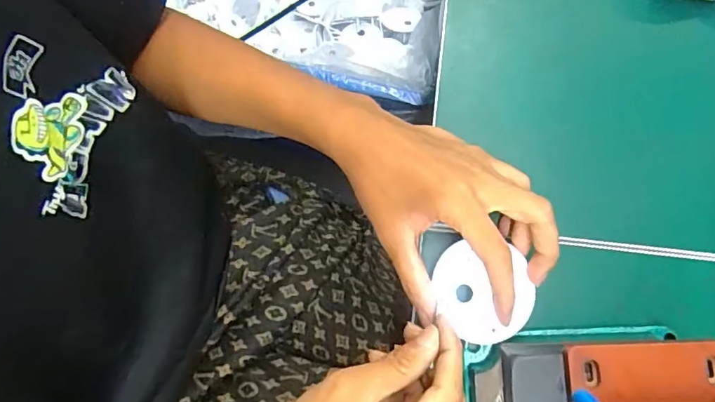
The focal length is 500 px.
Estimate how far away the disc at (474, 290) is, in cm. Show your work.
Edge pixels: (464, 240), (465, 342)
Actual size ≈ 6.4 cm
Apparent size = √((465 - 464)² + (342 - 240)²) = 102 px
Distance from the camera = focal length × actual size / apparent size = 500 × 6.4 / 102 = 31.4 cm
